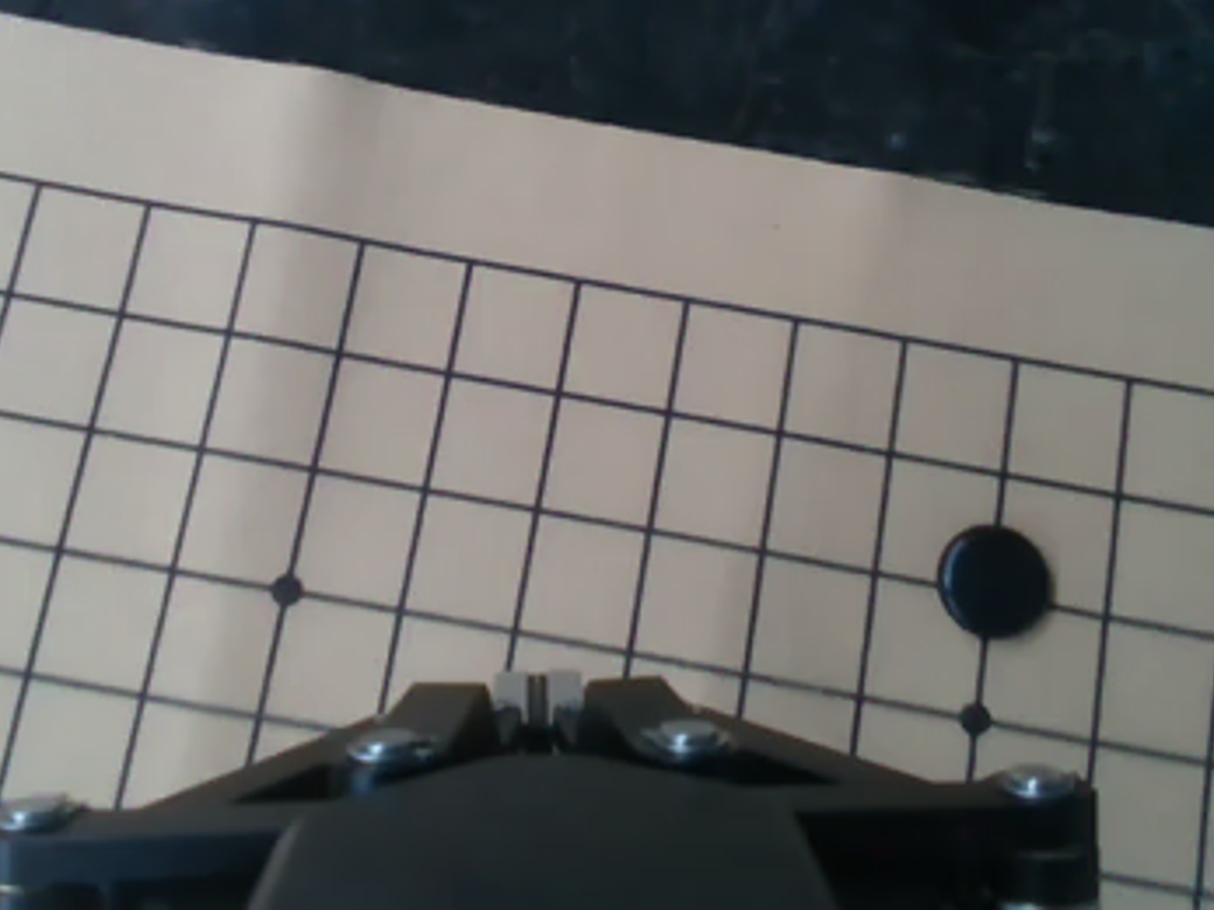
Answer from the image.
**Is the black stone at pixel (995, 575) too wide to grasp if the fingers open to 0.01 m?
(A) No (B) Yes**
B

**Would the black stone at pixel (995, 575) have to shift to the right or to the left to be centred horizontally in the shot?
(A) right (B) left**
B

